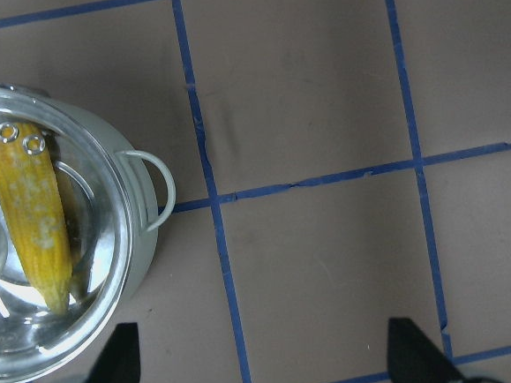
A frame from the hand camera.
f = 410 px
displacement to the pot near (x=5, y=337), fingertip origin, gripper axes 214 mm left, 105 mm down and 196 mm forward.
